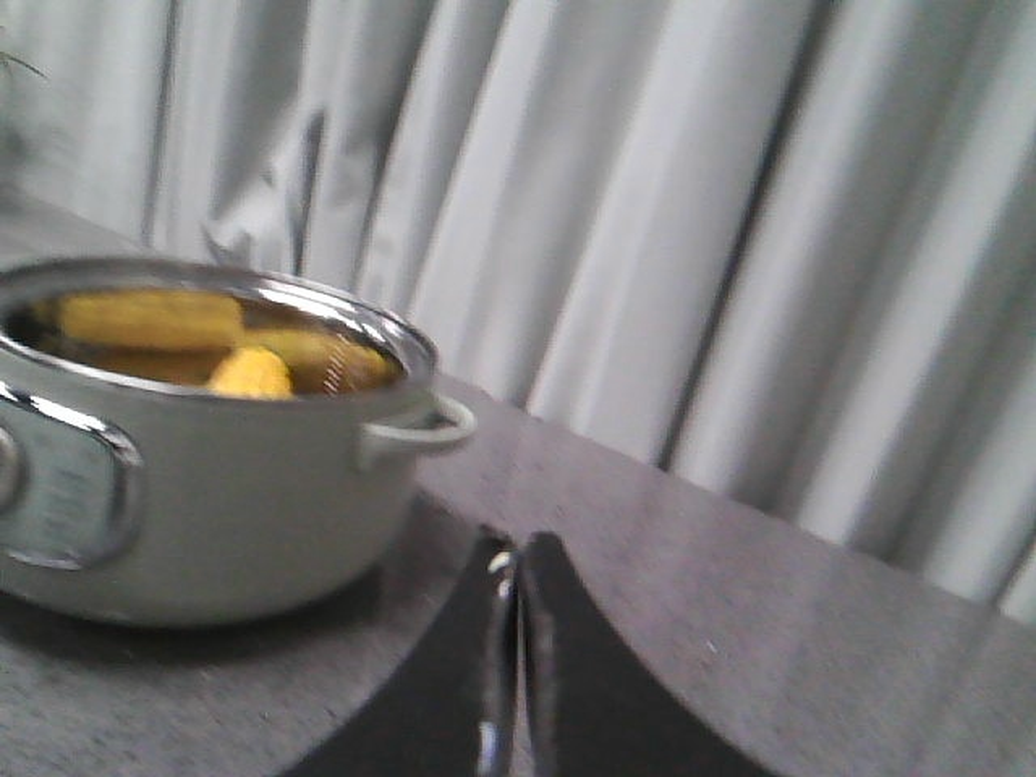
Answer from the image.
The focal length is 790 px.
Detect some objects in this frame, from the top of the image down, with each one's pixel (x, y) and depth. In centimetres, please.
gray curtain: [779, 258], 67.8 cm
yellow corn cob: [154, 319], 50.9 cm
yellow corn cob: [318, 361], 53.5 cm
yellow corn cob: [250, 371], 47.7 cm
gray metal pot: [123, 499], 32.8 cm

